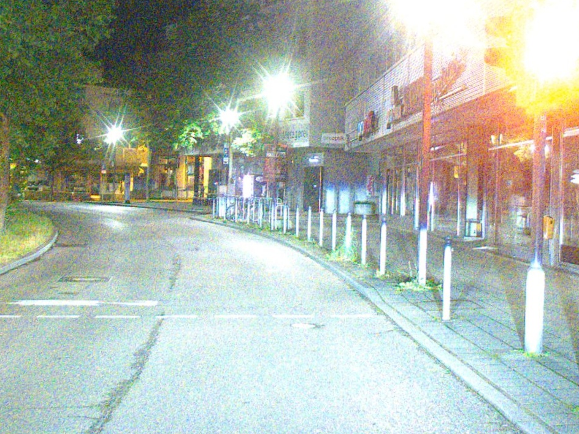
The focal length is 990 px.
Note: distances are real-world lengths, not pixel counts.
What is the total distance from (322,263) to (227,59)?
1197 inches

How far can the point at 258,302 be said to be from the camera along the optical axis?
13.3m

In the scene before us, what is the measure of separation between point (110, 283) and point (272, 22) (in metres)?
41.3

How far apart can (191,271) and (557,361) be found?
33.6 ft

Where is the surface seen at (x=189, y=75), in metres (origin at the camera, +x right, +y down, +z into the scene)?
(-5.21, -7.06, 51.40)

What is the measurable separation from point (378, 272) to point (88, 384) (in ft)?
29.2

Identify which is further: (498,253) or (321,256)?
(498,253)

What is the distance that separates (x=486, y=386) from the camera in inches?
299

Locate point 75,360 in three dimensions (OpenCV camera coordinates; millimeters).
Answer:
(-1935, 1231, 8996)

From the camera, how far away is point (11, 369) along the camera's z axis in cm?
841

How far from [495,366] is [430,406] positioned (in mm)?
1500

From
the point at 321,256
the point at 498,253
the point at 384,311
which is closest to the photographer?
the point at 384,311

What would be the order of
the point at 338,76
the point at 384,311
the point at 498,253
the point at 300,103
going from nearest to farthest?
the point at 384,311 < the point at 498,253 < the point at 338,76 < the point at 300,103

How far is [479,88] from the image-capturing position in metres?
19.7

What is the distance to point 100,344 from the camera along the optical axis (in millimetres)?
9760

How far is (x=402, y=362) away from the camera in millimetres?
8806

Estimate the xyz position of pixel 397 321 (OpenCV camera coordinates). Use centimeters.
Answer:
(125, 115, 1154)

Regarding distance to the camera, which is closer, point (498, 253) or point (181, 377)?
point (181, 377)

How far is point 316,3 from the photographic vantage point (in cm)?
5045

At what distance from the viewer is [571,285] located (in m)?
15.1

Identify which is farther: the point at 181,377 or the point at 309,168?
the point at 309,168

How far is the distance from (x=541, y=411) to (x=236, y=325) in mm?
4911

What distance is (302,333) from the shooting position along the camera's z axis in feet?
34.8
